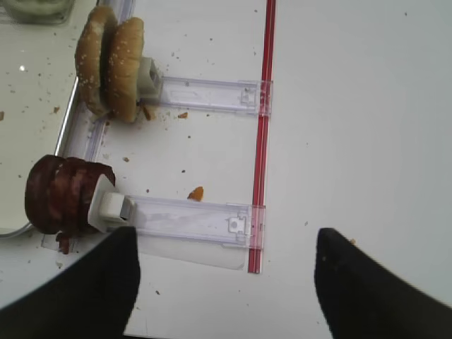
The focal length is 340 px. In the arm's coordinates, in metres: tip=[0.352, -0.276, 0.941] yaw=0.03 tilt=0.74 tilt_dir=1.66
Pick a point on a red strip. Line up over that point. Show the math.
Red strip: pixel (255, 254)
Spot straight below the gripper: (238, 274)
Gap right in the image: about 0.016 m
Gap up in the image: about 0.017 m
Image right, in the arm's axes = (cos(yaw), sin(yaw)) = (cos(0.03), sin(0.03)) = (1.000, 0.030)
Image up, in the arm's axes = (-sin(yaw), cos(yaw)) = (-0.030, 1.000)
Move = gap right * image right + gap up * image up = 0.016 * (1.000, 0.030) + 0.017 * (-0.030, 1.000) = (0.015, 0.017) m
New position = tip + move = (0.352, -0.276) + (0.015, 0.017) = (0.367, -0.259) m
Length of the move = sqrt(0.015^2 + 0.017^2) = 0.023 m
Already lined up (within 0.02 m)? 0.023 >= 0.02, so no
